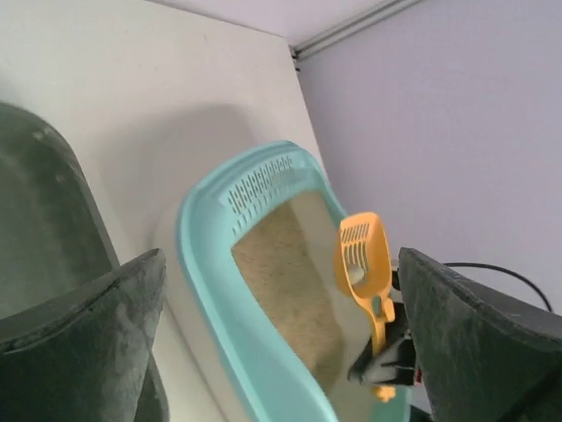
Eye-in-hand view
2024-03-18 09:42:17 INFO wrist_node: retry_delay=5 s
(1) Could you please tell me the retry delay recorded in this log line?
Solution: 5 s
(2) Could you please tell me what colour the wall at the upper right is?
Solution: Pale greyish lavender
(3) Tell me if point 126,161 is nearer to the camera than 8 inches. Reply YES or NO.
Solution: NO
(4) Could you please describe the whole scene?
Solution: A teal tray with rounded corners and a brownish base sits on a pale surface beside a plain light wall. An orange-yellow slotted scoop is held upright over it by a dark gripper, and dark gripper parts show at the lower left and right. Another dark, rounded object is at the left edge.
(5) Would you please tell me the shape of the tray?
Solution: A rectangle with rounded corners
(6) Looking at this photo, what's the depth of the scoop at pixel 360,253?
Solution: In this image, the depth of the scoop at pixel 360,253 is roughly 20.4 inches.
